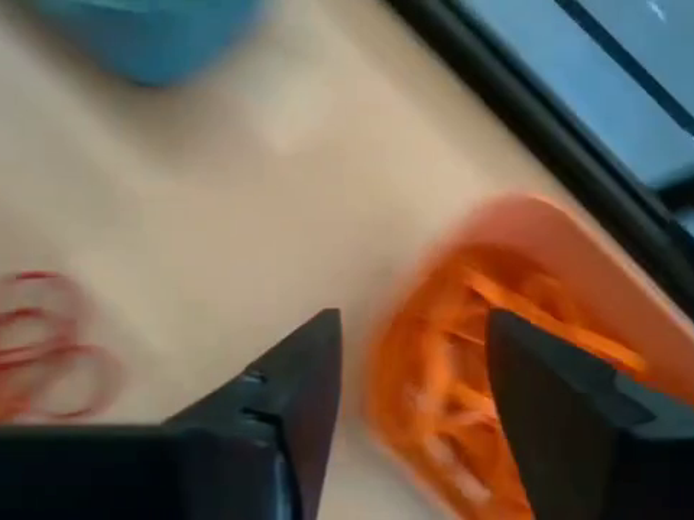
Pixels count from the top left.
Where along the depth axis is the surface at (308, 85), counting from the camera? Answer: 23 centimeters
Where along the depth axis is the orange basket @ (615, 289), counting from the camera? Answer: 19 centimeters
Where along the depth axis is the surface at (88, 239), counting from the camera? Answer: 19 centimeters
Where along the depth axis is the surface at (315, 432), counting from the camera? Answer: 8 centimeters
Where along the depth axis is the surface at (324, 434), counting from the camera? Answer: 8 centimeters
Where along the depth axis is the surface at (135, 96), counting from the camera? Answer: 21 centimeters
